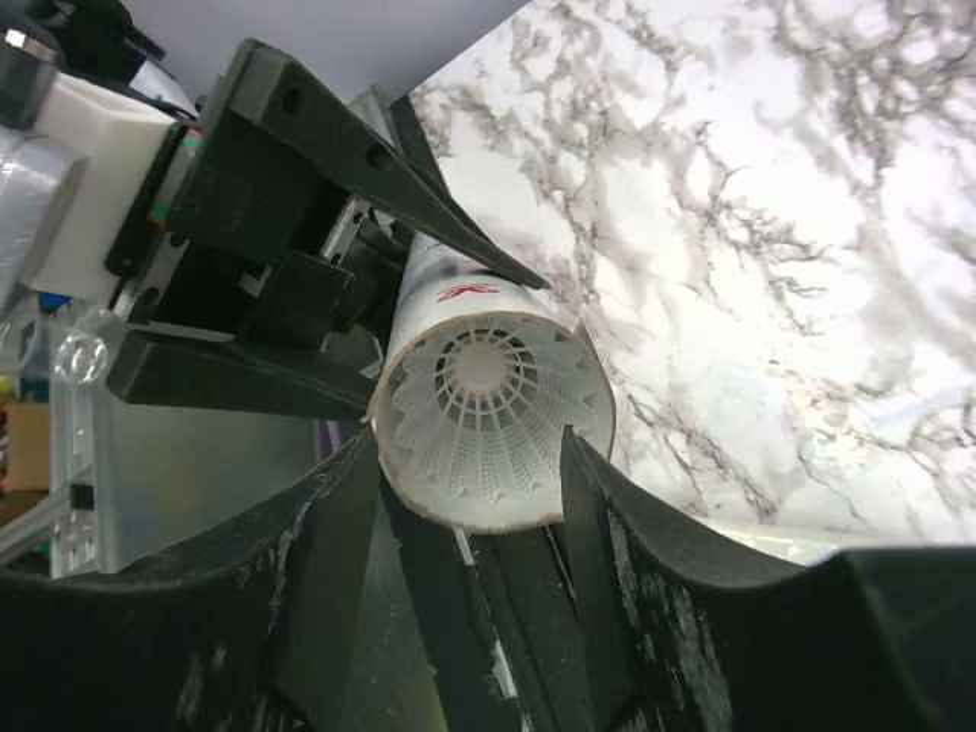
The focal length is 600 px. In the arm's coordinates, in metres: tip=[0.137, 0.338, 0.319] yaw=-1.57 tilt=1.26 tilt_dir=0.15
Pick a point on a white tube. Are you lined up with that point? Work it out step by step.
White tube: pixel (485, 377)
Spot straight below the gripper: (534, 476)
Gap right in the image: about -0.019 m
Gap up in the image: about 0.037 m
Image right, in the arm's axes = (cos(yaw), sin(yaw)) = (cos(-1.57), sin(-1.57)) = (0.001, -1.000)
Image up, in the arm's axes = (-sin(yaw), cos(yaw)) = (1.000, 0.001)
Move = gap right * image right + gap up * image up = -0.019 * (0.001, -1.000) + 0.037 * (1.000, 0.001) = (0.037, 0.019) m
New position = tip + move = (0.137, 0.338) + (0.037, 0.019) = (0.174, 0.357) m
Distance to move = sqrt(0.037^2 + 0.019^2) = 0.042 m
Lined up (within 0.02 m)? 0.042 >= 0.02, so no
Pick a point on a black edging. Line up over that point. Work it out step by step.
Black edging: pixel (516, 575)
Spot straight below the gripper: (534, 476)
Gap right in the image: about -0.118 m
Gap up in the image: about -0.024 m
Image right, in the arm's axes = (cos(yaw), sin(yaw)) = (cos(-1.57), sin(-1.57)) = (0.001, -1.000)
Image up, in the arm's axes = (-sin(yaw), cos(yaw)) = (1.000, 0.001)
Move = gap right * image right + gap up * image up = -0.118 * (0.001, -1.000) + (-0.024) * (1.000, 0.001) = (-0.024, 0.118) m
New position = tip + move = (0.137, 0.338) + (-0.024, 0.118) = (0.113, 0.456) m
Distance to move = sqrt((-0.024)^2 + 0.118^2) = 0.120 m
Lined up before moving (within 0.02 m)? 0.120 >= 0.02, so no
